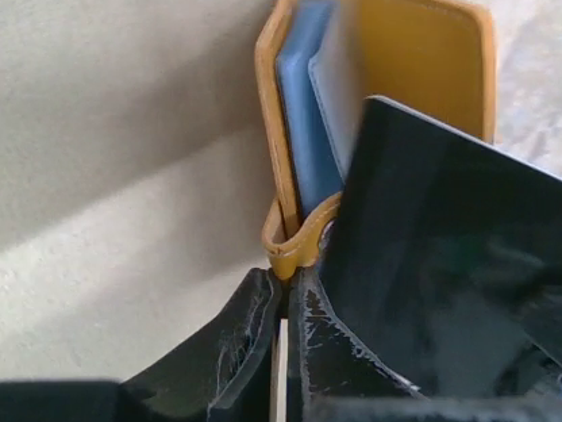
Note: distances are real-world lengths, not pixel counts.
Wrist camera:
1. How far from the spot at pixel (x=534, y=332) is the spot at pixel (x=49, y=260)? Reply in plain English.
The distance from the spot at pixel (x=49, y=260) to the spot at pixel (x=534, y=332) is 13.0 cm.
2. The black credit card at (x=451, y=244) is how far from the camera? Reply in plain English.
The range from the camera to the black credit card at (x=451, y=244) is 13.1 cm.
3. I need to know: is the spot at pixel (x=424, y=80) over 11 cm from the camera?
yes
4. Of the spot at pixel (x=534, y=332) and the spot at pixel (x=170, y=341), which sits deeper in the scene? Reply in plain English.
Of the two, the spot at pixel (x=534, y=332) and the spot at pixel (x=170, y=341), the farther is the spot at pixel (x=170, y=341).
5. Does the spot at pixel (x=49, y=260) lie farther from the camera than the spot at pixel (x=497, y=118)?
no
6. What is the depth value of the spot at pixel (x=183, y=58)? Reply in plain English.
The photo places the spot at pixel (x=183, y=58) at a depth of 17.5 cm.
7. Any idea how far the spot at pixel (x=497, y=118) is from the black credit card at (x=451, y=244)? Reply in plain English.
The black credit card at (x=451, y=244) lies at a distance from the spot at pixel (x=497, y=118) of about 18.3 cm.
